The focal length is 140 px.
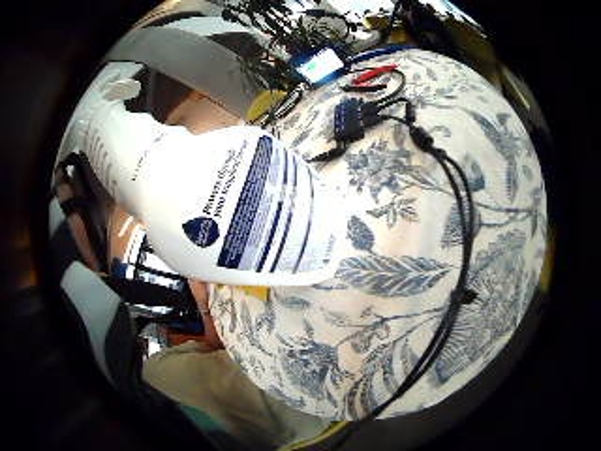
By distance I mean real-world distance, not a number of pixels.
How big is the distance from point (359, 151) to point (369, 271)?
0.138m

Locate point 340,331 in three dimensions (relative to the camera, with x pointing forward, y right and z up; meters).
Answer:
(0.107, 0.034, -0.107)

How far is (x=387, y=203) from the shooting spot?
0.399 ft

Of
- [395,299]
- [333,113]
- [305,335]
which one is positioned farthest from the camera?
[333,113]

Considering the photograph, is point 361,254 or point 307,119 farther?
point 307,119

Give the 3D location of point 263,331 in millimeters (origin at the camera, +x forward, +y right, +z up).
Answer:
(162, -59, -164)

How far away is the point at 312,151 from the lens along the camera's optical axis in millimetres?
224

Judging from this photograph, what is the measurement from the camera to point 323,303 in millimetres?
129

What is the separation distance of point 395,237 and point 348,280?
0.190ft

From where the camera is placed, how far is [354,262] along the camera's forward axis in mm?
126

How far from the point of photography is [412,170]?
4.43 inches

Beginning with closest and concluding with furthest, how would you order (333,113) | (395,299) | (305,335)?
(395,299)
(305,335)
(333,113)

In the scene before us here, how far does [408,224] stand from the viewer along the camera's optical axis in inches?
4.09

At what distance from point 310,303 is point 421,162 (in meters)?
0.184

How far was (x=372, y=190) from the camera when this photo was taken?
136 mm

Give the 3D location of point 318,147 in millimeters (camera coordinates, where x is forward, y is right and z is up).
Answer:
(218, 22, 115)

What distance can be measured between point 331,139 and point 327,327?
0.248 metres

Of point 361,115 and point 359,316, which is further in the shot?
point 361,115

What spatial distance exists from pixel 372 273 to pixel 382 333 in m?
0.054

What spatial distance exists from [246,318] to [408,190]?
0.932ft

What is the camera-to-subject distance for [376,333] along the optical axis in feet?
0.290

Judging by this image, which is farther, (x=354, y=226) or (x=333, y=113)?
(x=333, y=113)

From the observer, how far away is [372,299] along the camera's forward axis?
102 mm
